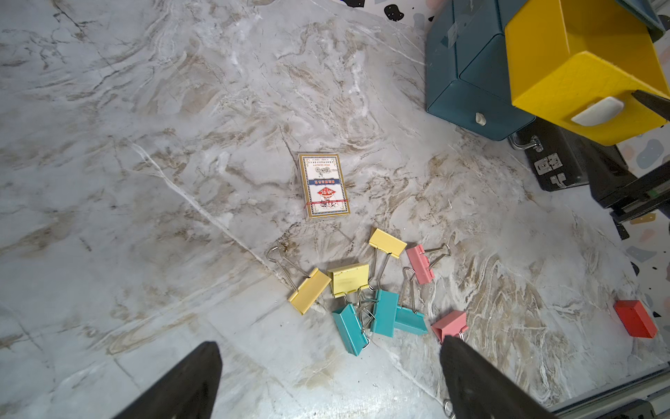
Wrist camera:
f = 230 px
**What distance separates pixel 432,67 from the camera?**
0.47 m

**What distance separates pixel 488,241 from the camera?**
0.41 m

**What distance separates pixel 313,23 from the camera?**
0.43 m

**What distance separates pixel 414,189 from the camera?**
0.39 m

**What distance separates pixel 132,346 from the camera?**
0.23 m

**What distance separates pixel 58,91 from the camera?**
0.27 m

